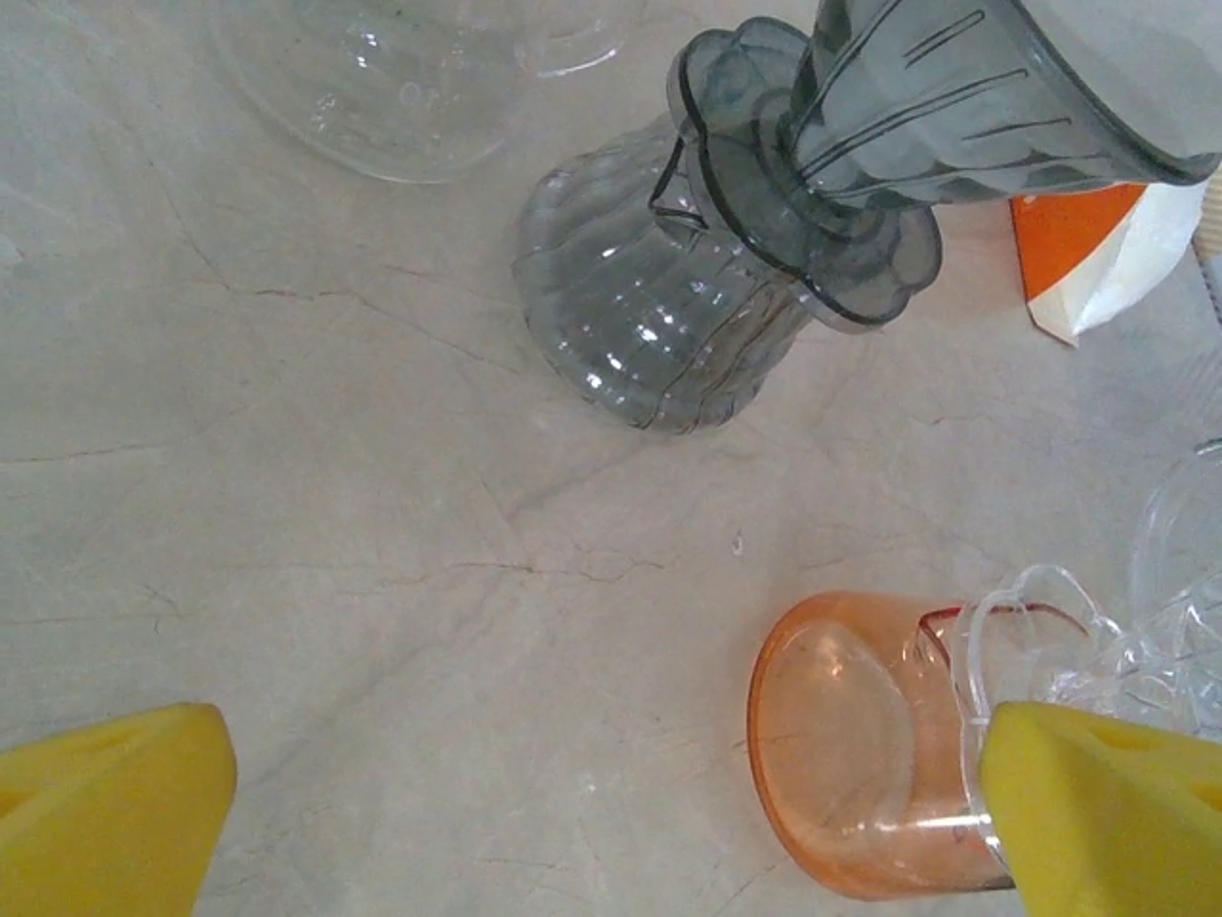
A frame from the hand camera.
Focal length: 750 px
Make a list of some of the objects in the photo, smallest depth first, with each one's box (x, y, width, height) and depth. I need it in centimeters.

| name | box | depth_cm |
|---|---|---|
| gray glass vase | [516, 0, 702, 432] | 19.6 |
| clear scalloped glass | [514, 17, 427, 417] | 21.5 |
| clear glass cup | [210, 0, 327, 183] | 26.8 |
| orange and white packet | [1012, 185, 193, 161] | 43.7 |

